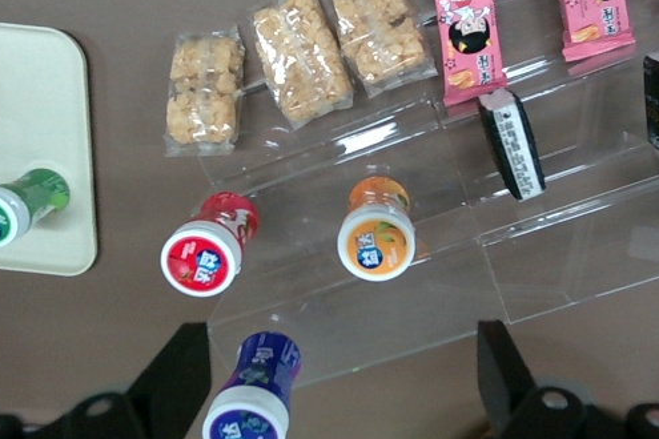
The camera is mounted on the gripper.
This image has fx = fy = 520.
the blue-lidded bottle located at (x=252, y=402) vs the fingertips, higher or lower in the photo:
lower
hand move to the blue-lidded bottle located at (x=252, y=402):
74 millimeters left, 129 millimeters down, 160 millimeters forward
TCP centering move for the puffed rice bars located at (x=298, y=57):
65 millimeters left, 100 millimeters up
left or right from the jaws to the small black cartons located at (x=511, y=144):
right
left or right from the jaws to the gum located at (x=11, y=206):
left
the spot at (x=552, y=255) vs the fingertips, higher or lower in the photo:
higher
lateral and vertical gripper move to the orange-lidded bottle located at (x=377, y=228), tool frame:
7 millimeters right, 23 millimeters down
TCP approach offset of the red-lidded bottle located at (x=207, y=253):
208 millimeters
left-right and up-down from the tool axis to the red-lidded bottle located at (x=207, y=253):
115 millimeters left, 44 millimeters down
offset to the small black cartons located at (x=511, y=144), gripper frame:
103 millimeters right, 33 millimeters up, 219 millimeters forward
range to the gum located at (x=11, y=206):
460 millimeters
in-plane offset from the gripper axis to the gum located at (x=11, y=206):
325 millimeters left, 32 millimeters down
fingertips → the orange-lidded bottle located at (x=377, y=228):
202 millimeters
